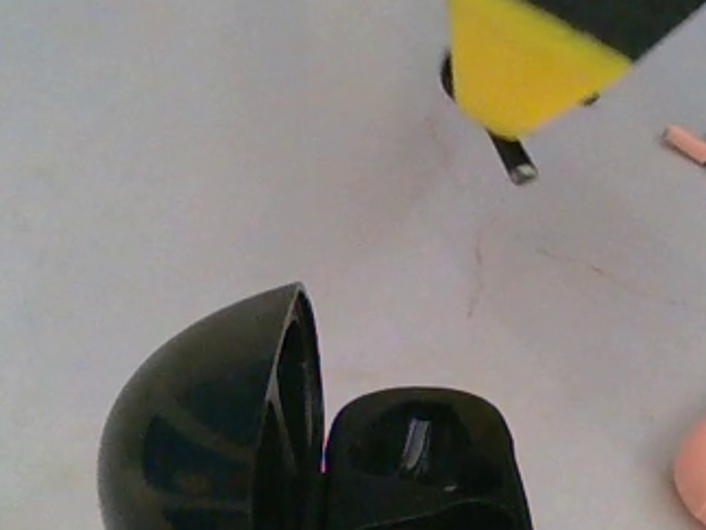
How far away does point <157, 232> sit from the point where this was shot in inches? The distance between the lens and point <157, 232> is 9.6 inches.
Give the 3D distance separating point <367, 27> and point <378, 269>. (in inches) The distance separating point <367, 27> and point <378, 269> is roughly 5.1 inches.
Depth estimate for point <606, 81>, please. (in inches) In this image, the depth of point <606, 81> is roughly 5.7 inches.
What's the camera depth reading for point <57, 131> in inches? Point <57, 131> lies at roughly 10.7 inches from the camera.
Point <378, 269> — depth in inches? The camera sees point <378, 269> at a depth of 9.4 inches.
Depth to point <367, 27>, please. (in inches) The camera's distance to point <367, 27> comes out to 13.1 inches.
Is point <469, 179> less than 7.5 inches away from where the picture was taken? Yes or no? No
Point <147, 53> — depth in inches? In this image, the depth of point <147, 53> is roughly 12.1 inches.
